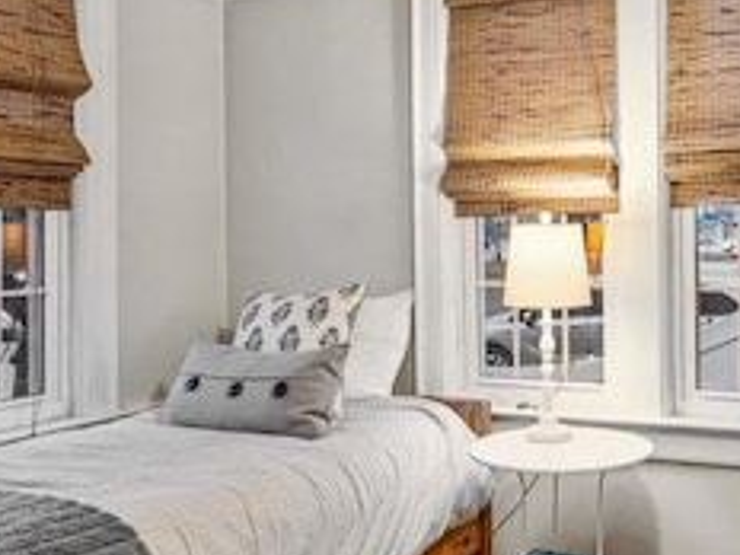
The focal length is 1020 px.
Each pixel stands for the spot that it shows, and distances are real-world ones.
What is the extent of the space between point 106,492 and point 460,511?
1.17m

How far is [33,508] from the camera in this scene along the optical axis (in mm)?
2367

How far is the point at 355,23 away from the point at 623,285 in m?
1.41

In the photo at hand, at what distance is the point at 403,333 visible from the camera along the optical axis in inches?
142

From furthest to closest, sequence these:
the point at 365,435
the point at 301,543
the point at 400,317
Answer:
the point at 400,317, the point at 365,435, the point at 301,543

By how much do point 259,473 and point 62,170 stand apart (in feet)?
4.64

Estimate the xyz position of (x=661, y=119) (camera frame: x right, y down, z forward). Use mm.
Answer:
(929, -507, 3142)

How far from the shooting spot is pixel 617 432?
3125 mm

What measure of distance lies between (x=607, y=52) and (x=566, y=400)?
1.17 meters

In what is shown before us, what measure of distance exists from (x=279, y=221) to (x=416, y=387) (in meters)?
0.84

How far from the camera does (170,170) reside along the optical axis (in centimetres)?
397

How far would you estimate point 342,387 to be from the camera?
3.25m

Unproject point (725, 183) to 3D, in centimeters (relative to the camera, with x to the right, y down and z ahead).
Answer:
(110, -29, 302)

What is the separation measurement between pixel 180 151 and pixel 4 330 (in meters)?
0.87

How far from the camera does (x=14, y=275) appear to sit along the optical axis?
362 centimetres

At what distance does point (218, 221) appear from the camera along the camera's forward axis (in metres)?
4.16

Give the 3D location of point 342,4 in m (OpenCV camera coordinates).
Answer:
(-0.08, -1.01, 3.85)

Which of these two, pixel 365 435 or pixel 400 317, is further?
pixel 400 317

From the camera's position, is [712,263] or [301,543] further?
[712,263]

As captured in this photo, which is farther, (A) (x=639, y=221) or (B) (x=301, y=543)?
(A) (x=639, y=221)

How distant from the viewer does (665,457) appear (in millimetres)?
3163

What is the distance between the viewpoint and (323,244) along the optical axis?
3934 mm

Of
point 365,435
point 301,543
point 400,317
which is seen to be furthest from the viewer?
point 400,317
